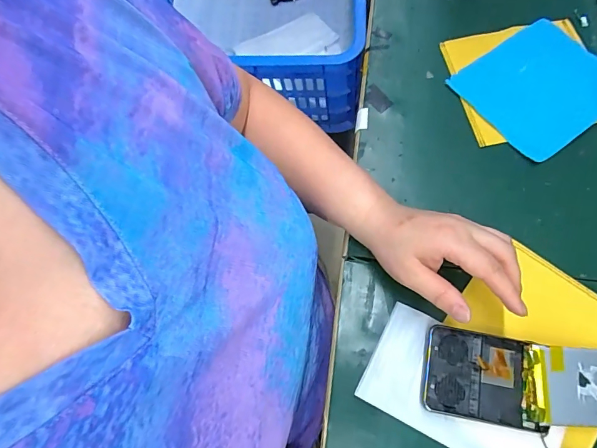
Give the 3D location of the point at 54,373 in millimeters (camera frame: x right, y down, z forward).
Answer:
(-98, 61, 173)

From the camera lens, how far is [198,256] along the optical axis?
0.224 meters

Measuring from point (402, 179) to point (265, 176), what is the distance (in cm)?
19.2

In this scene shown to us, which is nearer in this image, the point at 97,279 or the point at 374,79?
the point at 97,279

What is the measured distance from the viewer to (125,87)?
0.208 m

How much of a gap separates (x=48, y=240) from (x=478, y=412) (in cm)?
33.5

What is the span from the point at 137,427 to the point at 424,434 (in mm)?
239

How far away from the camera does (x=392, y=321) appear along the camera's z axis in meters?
0.365

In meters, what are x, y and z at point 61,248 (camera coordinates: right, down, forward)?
(-0.100, 0.010, 0.181)

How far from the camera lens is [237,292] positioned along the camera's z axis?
250mm

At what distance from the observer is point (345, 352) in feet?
1.202

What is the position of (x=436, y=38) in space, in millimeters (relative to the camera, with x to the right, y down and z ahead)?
(174, -233, 471)

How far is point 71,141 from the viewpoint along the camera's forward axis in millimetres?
183

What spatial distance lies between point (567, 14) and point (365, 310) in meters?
0.457

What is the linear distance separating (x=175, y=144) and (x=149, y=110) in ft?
0.070

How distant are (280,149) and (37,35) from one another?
0.217 metres

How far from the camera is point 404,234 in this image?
31.5cm

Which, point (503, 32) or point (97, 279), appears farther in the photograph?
point (503, 32)

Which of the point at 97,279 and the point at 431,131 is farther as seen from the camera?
the point at 431,131

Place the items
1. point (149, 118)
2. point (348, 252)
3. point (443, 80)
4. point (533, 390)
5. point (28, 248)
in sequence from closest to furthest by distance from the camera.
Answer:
point (28, 248)
point (149, 118)
point (533, 390)
point (348, 252)
point (443, 80)

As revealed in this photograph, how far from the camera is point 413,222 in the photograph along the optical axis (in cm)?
31.9

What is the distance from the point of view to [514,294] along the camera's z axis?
11.13 inches

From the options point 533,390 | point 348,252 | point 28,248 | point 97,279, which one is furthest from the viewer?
point 348,252
